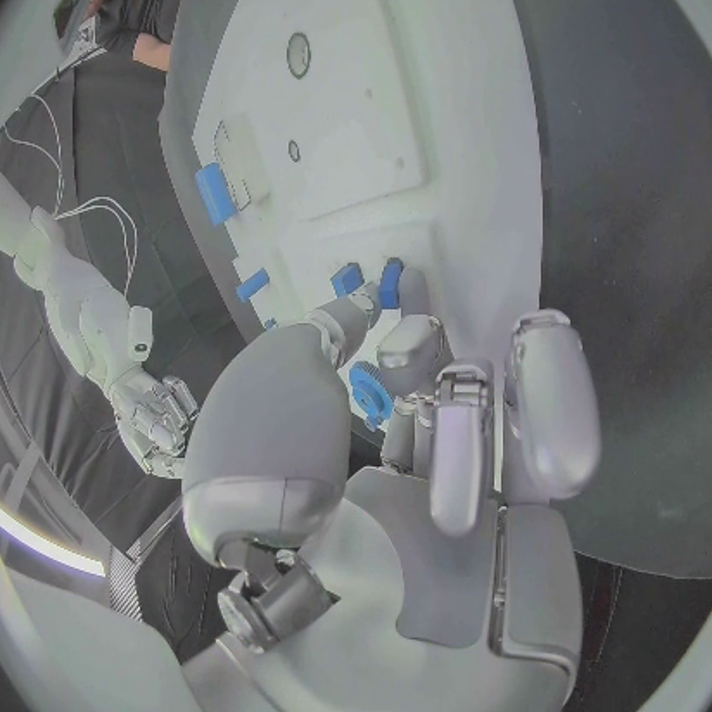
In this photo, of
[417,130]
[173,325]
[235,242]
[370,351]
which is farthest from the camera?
[173,325]

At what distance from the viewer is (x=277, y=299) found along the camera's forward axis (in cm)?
26.9

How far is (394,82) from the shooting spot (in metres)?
0.070

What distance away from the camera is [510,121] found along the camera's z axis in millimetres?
57

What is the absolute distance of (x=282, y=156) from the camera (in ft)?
0.464

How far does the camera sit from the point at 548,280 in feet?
0.270

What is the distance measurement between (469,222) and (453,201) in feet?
0.034

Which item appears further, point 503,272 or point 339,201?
point 339,201

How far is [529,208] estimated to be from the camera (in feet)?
0.228

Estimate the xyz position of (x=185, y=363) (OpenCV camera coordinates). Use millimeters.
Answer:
(-842, 42, 998)

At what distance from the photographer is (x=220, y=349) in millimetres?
1151

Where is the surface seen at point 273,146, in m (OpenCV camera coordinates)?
(-0.064, -0.124, 0.142)

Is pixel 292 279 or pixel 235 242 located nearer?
pixel 292 279

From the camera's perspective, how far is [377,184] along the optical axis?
0.105 metres

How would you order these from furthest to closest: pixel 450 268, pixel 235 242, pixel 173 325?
1. pixel 173 325
2. pixel 235 242
3. pixel 450 268

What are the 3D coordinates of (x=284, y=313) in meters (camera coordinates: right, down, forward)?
(-0.088, -0.041, 0.278)

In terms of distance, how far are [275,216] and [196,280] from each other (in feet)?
3.331

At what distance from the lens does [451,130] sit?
73 mm

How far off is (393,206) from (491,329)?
76 mm

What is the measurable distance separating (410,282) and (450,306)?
29mm

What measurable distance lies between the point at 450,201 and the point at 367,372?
151mm

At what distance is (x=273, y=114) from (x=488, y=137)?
142 mm

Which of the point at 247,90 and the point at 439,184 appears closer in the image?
the point at 439,184
